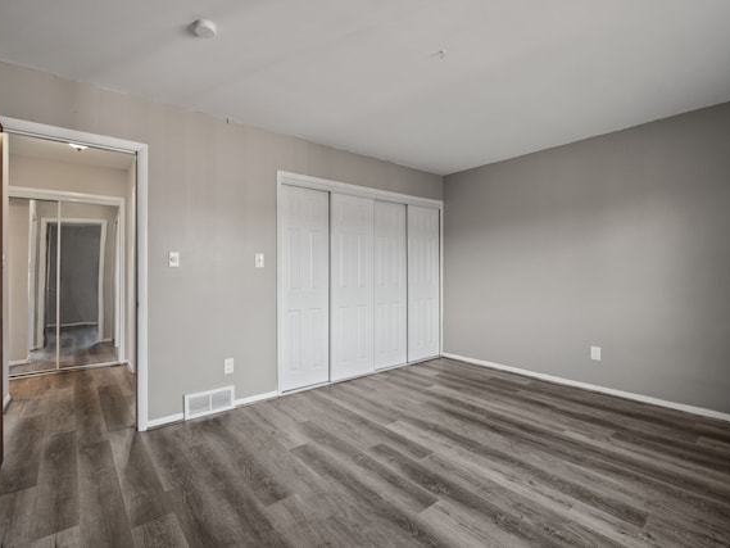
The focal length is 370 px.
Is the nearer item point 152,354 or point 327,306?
point 152,354

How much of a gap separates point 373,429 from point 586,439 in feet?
5.03

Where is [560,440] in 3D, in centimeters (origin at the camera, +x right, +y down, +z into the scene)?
(139, 119, 265)

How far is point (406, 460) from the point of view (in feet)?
7.73

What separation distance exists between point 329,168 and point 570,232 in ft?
8.67

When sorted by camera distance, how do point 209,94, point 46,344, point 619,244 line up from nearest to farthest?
point 209,94, point 619,244, point 46,344

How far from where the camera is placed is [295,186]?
3685 mm

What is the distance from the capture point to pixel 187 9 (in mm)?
1853

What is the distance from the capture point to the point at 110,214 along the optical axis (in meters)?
4.71

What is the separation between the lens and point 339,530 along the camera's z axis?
1713 millimetres

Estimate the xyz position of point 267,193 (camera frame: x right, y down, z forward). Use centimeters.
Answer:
(-92, -76, 344)

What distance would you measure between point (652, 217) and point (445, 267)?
233cm

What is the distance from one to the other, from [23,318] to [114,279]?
1.00 m

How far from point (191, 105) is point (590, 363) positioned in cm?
441

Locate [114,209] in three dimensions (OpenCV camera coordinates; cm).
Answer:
(-328, -84, 472)

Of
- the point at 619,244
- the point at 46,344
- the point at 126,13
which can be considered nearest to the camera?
the point at 126,13

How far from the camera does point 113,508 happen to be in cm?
183

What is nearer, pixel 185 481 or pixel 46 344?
pixel 185 481

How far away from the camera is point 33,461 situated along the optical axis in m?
2.27

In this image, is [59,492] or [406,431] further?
[406,431]

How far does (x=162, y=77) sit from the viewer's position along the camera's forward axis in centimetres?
250

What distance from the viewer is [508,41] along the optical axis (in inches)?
85.1

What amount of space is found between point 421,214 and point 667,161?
2528 mm
